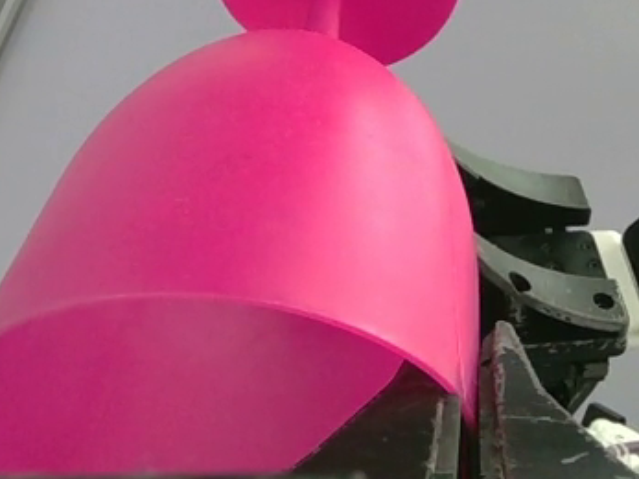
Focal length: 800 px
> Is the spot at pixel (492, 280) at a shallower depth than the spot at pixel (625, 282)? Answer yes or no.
yes
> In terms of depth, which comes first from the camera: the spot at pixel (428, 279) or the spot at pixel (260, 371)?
the spot at pixel (428, 279)
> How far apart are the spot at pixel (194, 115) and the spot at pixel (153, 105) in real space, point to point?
~10 mm
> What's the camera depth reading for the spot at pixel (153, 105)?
~144 mm
